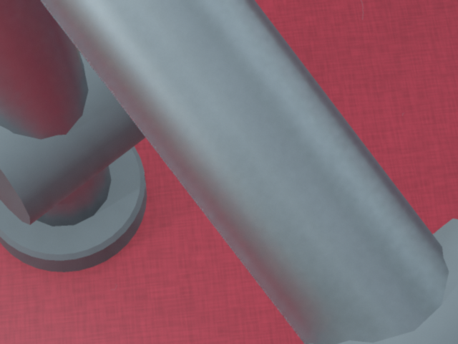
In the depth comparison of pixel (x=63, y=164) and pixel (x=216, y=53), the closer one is pixel (x=216, y=53).
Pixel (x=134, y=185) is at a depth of 103.4 cm.
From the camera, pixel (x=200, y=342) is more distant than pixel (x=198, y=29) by 46.5 cm.
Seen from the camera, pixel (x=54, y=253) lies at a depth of 100.5 cm.
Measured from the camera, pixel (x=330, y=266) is 54.7 cm away.
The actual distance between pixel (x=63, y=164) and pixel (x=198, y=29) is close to 37.5 cm.
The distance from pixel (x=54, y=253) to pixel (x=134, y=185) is 9.2 cm.
